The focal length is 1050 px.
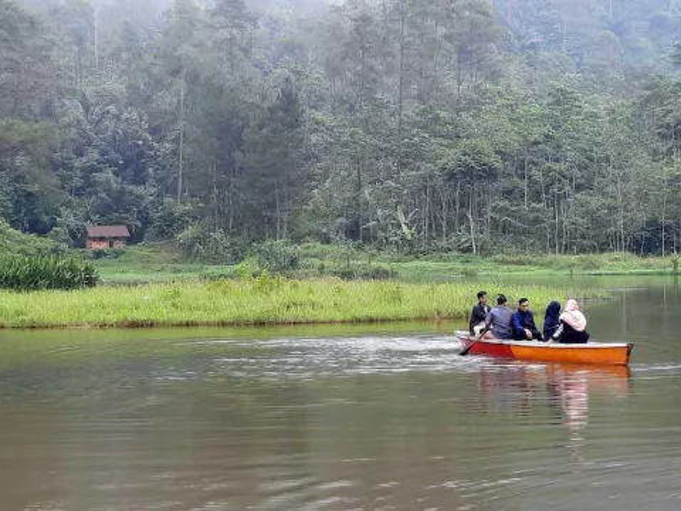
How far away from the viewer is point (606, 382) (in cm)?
1657

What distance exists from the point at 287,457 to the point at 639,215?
59141 millimetres

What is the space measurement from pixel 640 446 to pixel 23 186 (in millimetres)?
68374

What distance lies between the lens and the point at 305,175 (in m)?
68.3

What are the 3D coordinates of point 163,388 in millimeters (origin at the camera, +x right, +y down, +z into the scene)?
(-2853, 2144, 17013)

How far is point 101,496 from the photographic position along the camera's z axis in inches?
384

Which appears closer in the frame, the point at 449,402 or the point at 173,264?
the point at 449,402

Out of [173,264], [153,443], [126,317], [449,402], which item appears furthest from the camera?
[173,264]

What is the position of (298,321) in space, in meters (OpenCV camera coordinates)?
(-1.13, 1.79, 28.43)

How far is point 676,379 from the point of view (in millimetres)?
16794

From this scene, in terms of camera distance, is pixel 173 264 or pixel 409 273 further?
pixel 173 264

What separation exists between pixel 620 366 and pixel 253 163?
50.5 metres

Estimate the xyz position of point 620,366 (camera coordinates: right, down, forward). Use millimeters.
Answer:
(4887, 1943, 18095)

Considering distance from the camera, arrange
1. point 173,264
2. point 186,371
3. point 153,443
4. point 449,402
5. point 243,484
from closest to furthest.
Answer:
point 243,484 < point 153,443 < point 449,402 < point 186,371 < point 173,264

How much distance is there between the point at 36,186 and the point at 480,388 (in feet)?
200

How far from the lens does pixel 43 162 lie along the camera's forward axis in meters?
67.6

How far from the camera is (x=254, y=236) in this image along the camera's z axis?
70172mm

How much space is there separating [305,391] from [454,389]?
7.60 feet

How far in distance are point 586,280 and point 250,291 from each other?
25.3 m

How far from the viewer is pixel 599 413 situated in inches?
536

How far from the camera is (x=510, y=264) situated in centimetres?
6272

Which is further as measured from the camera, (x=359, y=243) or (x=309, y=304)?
(x=359, y=243)

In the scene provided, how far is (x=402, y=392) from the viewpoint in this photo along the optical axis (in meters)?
15.9
